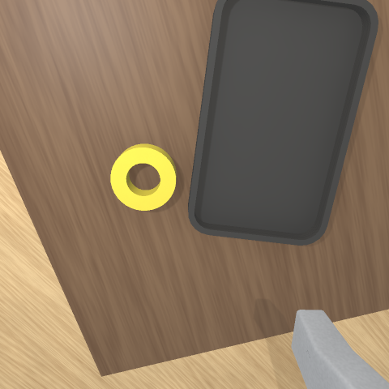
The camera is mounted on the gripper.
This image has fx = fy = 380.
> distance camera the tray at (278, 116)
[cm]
Around 35 centimeters.
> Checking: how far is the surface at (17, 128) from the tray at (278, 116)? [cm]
Around 25 centimeters.
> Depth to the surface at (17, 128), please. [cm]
Around 35 centimeters.
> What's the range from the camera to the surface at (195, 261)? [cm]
Around 40 centimeters.
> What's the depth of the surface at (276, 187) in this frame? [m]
Around 0.37 meters.
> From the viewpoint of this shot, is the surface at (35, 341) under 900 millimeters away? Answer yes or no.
Yes.
